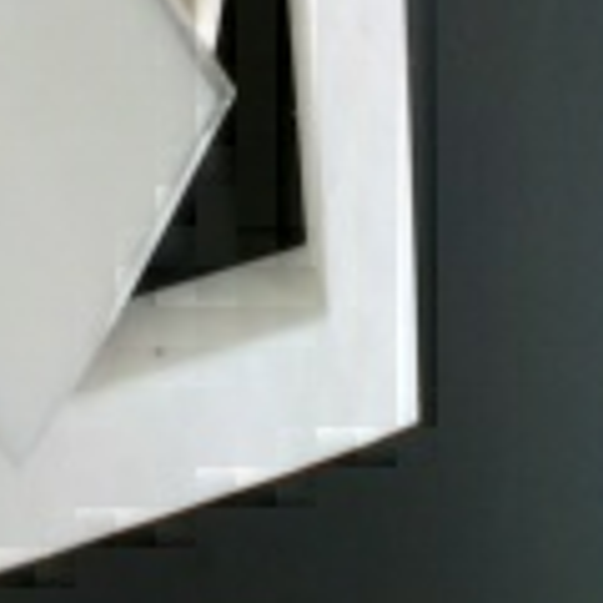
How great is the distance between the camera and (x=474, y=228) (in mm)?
208

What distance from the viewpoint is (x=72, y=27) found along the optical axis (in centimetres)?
9.2

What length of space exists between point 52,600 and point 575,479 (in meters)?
0.15

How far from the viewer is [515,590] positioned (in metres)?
0.23

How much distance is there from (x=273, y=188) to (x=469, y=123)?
0.167 ft

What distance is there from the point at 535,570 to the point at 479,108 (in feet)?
0.27

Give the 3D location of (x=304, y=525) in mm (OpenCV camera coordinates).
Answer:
(1, 35, 217)

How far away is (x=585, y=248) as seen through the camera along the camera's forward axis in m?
0.21

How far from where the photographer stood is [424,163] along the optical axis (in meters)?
0.20

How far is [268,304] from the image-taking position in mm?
181

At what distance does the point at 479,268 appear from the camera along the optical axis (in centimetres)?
21.0

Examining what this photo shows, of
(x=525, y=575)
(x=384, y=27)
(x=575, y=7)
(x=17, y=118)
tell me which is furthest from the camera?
(x=525, y=575)

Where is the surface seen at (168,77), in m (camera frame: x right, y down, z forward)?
(-0.016, -0.015, 0.096)

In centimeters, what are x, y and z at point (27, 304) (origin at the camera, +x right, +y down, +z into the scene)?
(-3.3, 0.0, 9.5)

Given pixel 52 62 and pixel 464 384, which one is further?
pixel 464 384

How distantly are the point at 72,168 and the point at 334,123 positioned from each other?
0.08m

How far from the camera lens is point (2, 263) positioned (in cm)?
9.4

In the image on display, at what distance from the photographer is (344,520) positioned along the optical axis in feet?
0.72

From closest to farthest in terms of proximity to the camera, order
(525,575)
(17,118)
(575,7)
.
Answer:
(17,118)
(575,7)
(525,575)

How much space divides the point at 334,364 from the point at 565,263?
0.07 metres

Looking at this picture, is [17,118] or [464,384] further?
[464,384]
